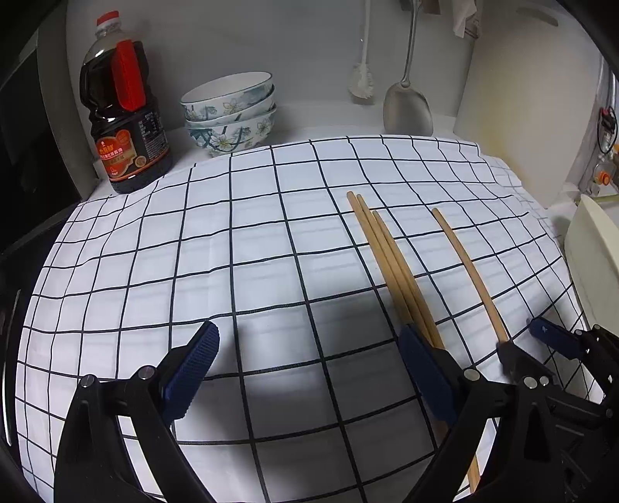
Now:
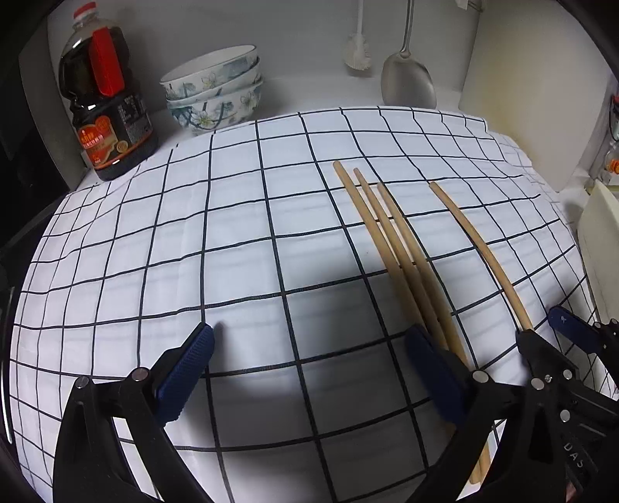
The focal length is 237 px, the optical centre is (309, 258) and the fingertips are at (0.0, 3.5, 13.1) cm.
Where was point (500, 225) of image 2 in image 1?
[490, 242]
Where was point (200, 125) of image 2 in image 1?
[218, 147]
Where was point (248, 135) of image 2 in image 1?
[265, 160]
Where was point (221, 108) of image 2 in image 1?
[240, 132]
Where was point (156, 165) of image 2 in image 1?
[176, 182]
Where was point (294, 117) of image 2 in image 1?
[305, 144]
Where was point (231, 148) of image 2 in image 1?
[250, 172]
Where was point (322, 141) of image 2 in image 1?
[332, 168]
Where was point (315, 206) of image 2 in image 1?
[329, 228]
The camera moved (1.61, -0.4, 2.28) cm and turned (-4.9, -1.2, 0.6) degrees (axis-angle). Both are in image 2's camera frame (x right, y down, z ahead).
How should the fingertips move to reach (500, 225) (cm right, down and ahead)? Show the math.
Match in image 1: (490, 242)
Lens distortion: too large to triangulate
Depth ≈ 16.0 cm
Right of the camera ≈ 17.2 cm
Down from the camera ≈ -3.0 cm
Offset = (right, down, depth) - fingertips = (17.2, -3.0, 16.0) - (0.0, 3.5, 13.1) = (17.2, -6.5, 2.9) cm
Between the fingers? no
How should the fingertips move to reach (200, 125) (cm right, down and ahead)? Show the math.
Match in image 1: (218, 147)
Lens distortion: too large to triangulate
Depth ≈ 20.7 cm
Right of the camera ≈ -11.7 cm
Down from the camera ≈ -14.4 cm
Offset = (right, down, depth) - fingertips = (-11.7, -14.4, 20.7) - (0.0, 3.5, 13.1) = (-11.7, -17.9, 7.6) cm
Between the fingers? no
